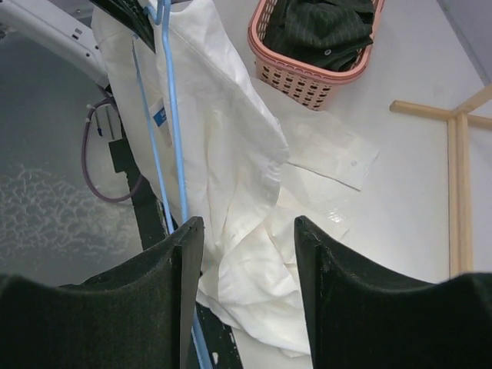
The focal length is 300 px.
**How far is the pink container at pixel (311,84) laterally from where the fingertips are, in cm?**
right by 10.5

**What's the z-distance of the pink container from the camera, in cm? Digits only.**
51.3

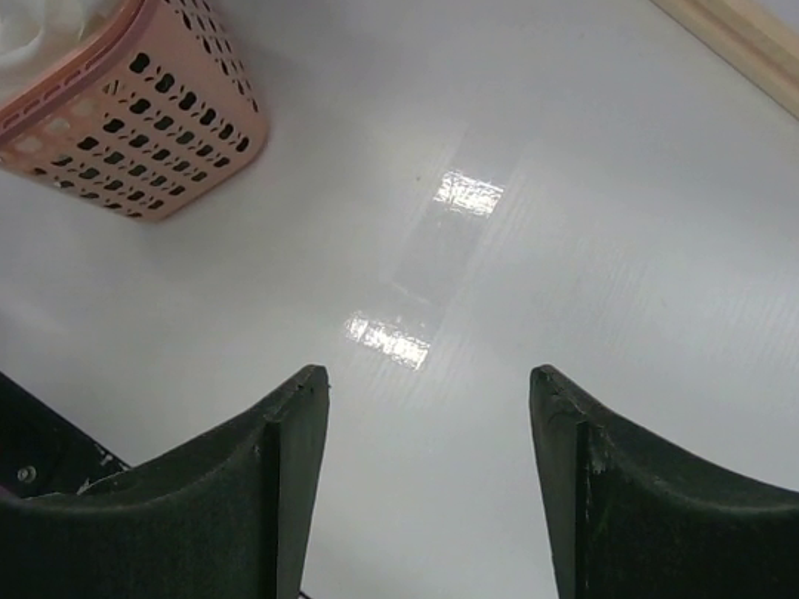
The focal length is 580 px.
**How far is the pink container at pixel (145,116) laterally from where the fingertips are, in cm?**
left by 19.2

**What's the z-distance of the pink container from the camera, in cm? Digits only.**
38.7

